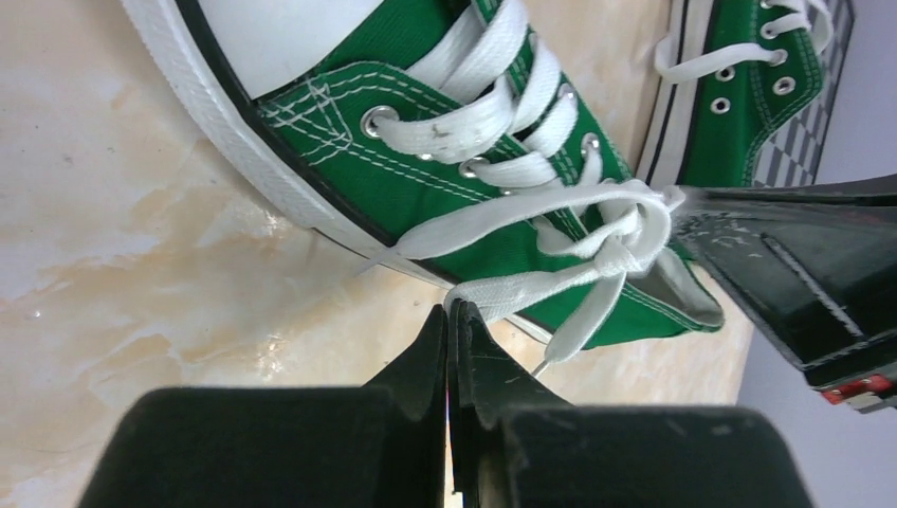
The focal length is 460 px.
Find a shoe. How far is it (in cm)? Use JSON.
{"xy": [390, 110], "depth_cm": 10.9}
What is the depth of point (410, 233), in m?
0.134
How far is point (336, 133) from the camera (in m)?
0.109
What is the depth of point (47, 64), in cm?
9.7
